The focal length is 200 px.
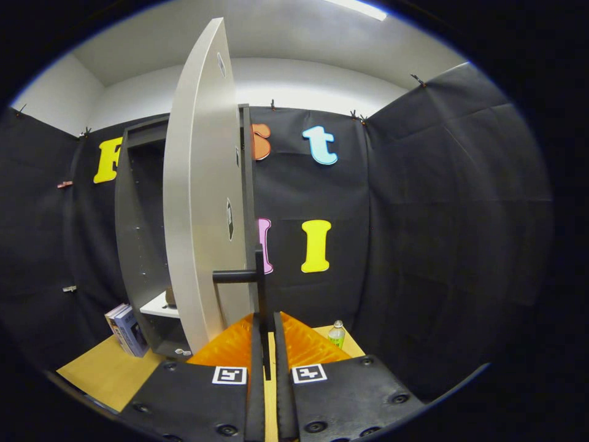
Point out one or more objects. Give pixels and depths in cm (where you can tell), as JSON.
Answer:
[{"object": "wooden floor", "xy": [104, 371]}, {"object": "black handle", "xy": [259, 276]}, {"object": "small green bottle", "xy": [337, 334], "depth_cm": 58.5}, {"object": "white shelf", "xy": [157, 309], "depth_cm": 41.9}, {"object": "shoe cabinet", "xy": [132, 233], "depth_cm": 43.7}]

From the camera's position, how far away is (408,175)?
32.67 inches

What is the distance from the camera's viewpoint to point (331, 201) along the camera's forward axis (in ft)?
3.44

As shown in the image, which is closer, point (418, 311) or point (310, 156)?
point (418, 311)

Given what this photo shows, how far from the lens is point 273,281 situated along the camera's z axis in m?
0.99

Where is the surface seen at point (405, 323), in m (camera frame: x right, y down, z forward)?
(0.577, 0.565, 0.764)

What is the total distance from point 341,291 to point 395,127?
1.08 metres

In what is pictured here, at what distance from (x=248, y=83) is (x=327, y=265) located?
4.487 ft

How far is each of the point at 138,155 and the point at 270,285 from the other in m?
0.89

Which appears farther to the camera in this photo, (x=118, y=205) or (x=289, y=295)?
(x=289, y=295)

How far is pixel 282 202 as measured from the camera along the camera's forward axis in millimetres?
981

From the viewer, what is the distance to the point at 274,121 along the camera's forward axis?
0.96 metres

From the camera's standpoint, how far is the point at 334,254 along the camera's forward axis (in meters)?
1.07

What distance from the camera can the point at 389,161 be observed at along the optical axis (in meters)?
0.94

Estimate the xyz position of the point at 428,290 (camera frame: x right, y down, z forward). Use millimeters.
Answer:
(600, 327, 686)

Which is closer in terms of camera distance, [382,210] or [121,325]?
[121,325]

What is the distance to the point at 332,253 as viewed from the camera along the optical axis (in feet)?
3.48

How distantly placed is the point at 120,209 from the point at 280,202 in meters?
0.71
